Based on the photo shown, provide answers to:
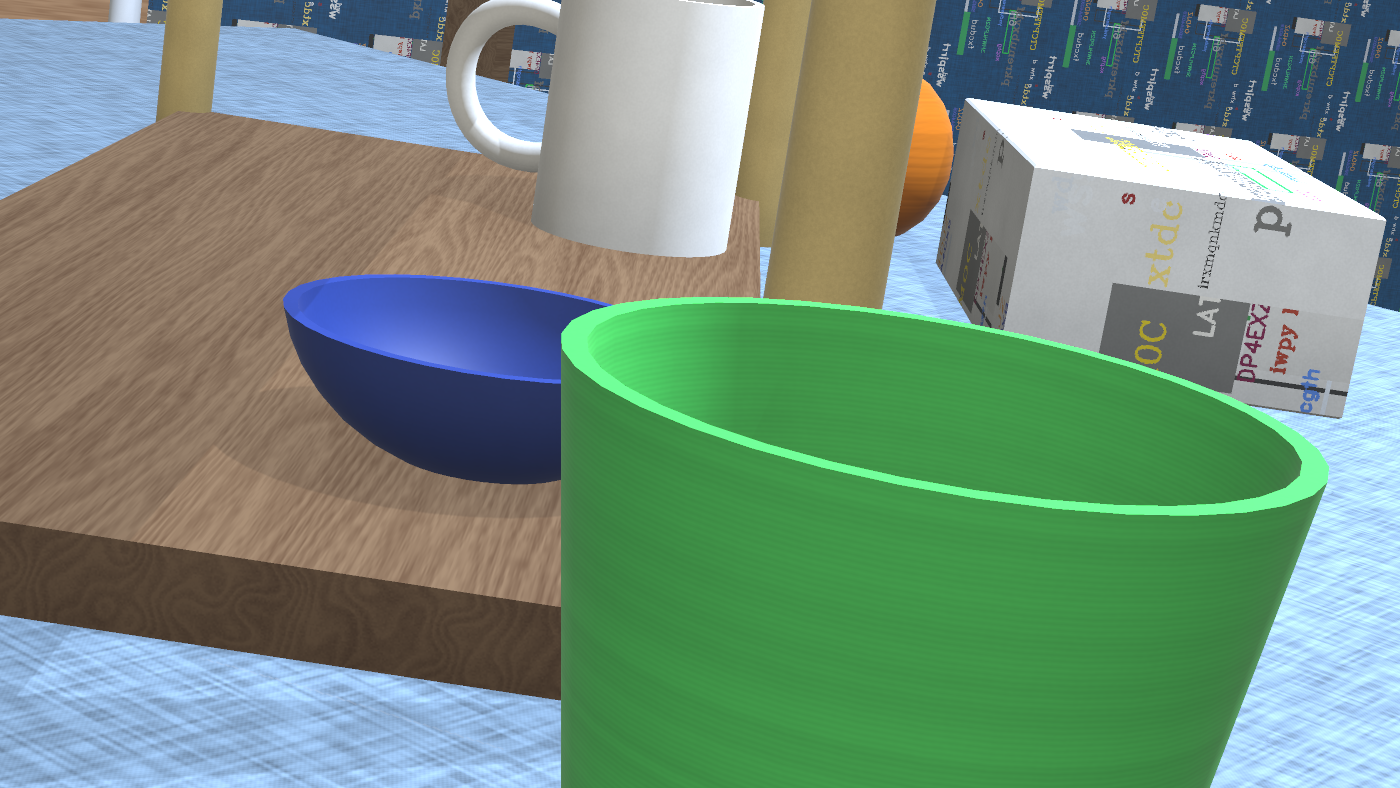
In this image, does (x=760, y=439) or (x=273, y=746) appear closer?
(x=760, y=439)

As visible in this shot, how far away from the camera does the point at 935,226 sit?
3.336ft

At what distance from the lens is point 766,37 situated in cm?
88.5

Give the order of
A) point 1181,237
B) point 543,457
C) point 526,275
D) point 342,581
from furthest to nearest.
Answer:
point 1181,237 > point 526,275 > point 543,457 > point 342,581

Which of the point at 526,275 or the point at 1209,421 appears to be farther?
the point at 526,275

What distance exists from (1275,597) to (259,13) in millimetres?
3861

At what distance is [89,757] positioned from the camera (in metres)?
0.37

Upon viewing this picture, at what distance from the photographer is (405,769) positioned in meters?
0.38

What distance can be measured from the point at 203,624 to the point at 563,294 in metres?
0.14

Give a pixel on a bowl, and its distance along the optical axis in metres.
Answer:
(439,398), 0.456 metres

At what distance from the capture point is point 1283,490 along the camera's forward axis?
0.25m

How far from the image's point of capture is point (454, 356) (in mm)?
530

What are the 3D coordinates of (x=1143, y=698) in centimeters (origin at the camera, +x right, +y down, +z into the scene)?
(4.5, 3.1, 24.3)

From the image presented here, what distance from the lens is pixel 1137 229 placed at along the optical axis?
0.74m

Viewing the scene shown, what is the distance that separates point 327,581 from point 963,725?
20.0 centimetres

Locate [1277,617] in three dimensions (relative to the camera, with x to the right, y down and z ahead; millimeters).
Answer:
(131, 51, 536)

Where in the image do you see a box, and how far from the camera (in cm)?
(1160, 252), 74.2 cm

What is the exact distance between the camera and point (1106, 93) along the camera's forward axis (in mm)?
4654

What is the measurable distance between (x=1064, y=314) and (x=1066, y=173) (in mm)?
45
